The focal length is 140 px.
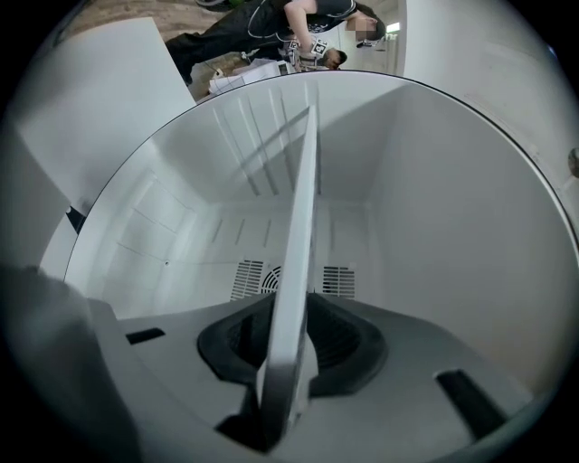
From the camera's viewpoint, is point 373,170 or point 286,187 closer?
point 373,170

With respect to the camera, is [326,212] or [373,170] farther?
[326,212]

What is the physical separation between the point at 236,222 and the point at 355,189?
0.767 ft

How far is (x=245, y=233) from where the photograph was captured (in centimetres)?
25.3

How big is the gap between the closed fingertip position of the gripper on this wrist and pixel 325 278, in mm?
119

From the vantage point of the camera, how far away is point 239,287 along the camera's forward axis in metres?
0.22

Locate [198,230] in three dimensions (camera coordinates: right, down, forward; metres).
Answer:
(-0.211, 0.004, 0.278)

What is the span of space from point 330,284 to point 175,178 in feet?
1.13

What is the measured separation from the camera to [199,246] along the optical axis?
0.858 feet

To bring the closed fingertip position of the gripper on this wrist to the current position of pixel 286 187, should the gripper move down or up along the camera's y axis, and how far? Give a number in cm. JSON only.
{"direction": "up", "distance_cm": 12.5}

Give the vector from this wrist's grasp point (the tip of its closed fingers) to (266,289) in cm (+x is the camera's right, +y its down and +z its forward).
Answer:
(-3.3, 4.8, 10.5)

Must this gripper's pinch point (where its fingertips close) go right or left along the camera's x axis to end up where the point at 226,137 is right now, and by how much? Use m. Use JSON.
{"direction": "left", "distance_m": 0.083}

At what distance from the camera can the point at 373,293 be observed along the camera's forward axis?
0.592ft

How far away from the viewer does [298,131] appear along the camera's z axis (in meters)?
0.15

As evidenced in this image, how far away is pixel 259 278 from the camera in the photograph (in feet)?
0.72

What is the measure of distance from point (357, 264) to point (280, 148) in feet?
0.69

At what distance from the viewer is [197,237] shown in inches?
10.67

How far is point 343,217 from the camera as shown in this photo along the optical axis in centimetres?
24.3

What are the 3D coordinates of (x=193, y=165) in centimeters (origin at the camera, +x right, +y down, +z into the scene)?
(-17.2, -11.1, 19.8)

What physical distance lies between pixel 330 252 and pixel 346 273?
4.3 centimetres

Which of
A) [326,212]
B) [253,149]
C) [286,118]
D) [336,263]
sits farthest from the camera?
[326,212]

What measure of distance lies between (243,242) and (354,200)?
0.725ft

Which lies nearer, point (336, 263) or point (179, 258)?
point (336, 263)

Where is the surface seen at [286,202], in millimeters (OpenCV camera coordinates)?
(-9, -52, 264)

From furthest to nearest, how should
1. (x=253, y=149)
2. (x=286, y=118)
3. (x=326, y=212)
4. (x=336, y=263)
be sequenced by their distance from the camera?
(x=326, y=212), (x=336, y=263), (x=253, y=149), (x=286, y=118)

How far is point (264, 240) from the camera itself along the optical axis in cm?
24.4
